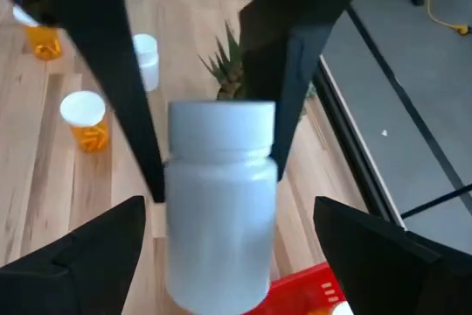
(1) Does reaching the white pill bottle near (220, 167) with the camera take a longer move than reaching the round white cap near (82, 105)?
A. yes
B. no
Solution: B.
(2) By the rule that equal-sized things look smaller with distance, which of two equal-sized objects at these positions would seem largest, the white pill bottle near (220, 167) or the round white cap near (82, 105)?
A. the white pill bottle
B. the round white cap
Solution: A.
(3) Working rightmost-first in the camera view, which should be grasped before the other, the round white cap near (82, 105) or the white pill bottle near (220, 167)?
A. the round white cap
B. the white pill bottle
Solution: B.
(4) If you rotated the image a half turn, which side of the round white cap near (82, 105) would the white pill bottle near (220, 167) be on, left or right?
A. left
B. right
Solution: A.
